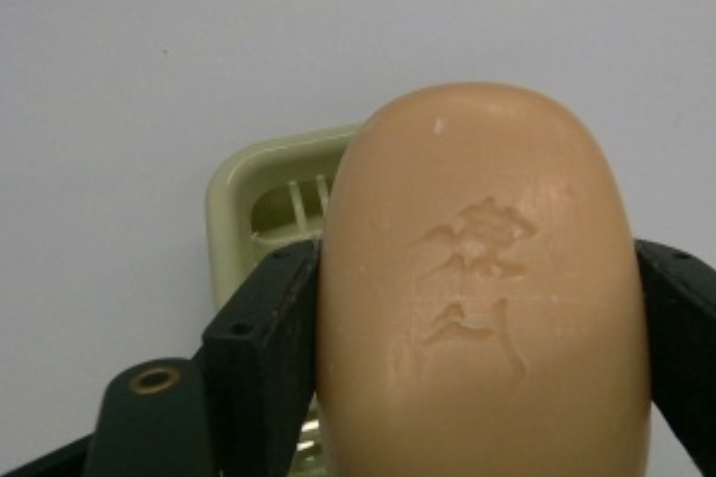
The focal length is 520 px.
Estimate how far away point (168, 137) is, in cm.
19.7
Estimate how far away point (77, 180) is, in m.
0.19
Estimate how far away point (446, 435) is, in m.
0.07
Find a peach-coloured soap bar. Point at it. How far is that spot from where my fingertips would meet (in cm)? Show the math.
Where the fingertips would meet: pixel (463, 281), depth ≈ 11.4 cm
Peach-coloured soap bar: pixel (484, 348), depth ≈ 7.4 cm
Forward = object depth - fingertip depth = 7.4 - 11.4 = -4.0 cm
Right of the fingertips ≈ 0.0 cm
Down from the fingertips ≈ 0.7 cm
Total distance = sqrt(forward^2 + right^2 + down^2) = sqrt((-4.0)^2 + 0.0^2 + 0.7^2) = 4.1 cm
